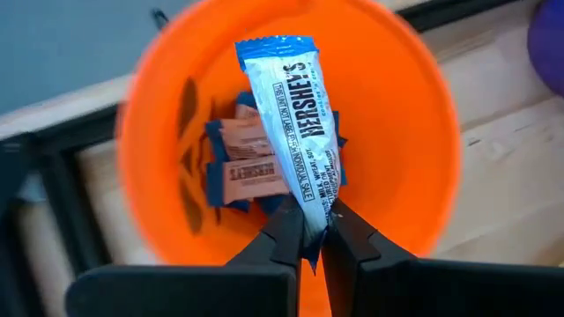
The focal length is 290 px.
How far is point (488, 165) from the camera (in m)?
0.248
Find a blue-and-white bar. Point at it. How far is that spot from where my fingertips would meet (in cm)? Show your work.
Where the fingertips would meet: at (310, 210), depth ≈ 11.0 cm
Blue-and-white bar: at (295, 123), depth ≈ 9.7 cm
Forward = object depth - fingertip depth = 9.7 - 11.0 = -1.3 cm
Right of the fingertips ≈ -0.6 cm
Down from the fingertips ≈ -3.2 cm
Distance = √(forward² + right² + down²) = √((-1.3)² + (-0.6)² + (-3.2)²) = 3.5 cm
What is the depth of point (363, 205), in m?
0.177
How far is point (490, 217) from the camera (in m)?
0.245
